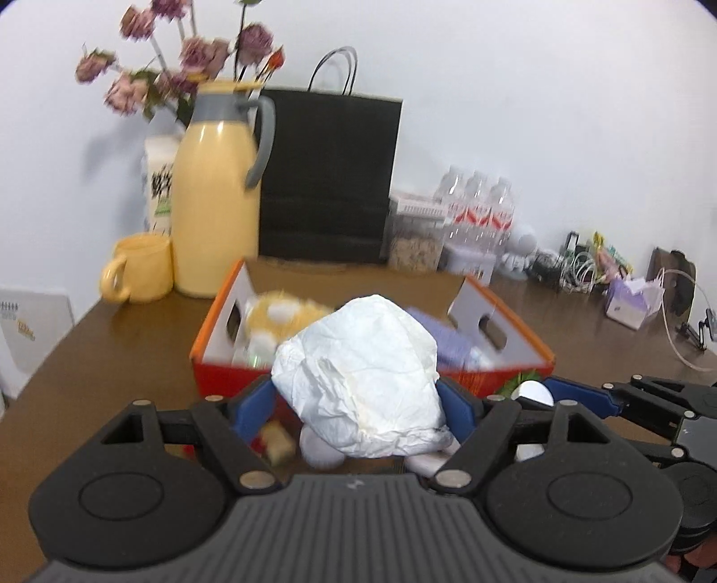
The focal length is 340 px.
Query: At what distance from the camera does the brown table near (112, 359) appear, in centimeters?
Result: Approximately 30.0cm
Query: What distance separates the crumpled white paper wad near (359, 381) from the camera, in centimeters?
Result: Approximately 12.9cm
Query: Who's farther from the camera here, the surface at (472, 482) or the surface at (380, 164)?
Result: The surface at (380, 164)
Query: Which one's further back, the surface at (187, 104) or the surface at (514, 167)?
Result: The surface at (514, 167)
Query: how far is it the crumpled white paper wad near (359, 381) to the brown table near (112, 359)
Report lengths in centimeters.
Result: Approximately 32.7cm
